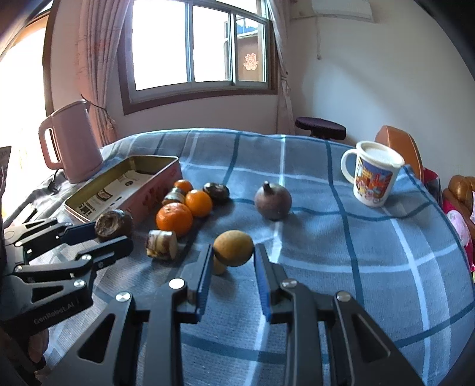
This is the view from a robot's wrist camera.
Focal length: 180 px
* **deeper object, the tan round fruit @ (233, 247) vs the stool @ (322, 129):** The stool.
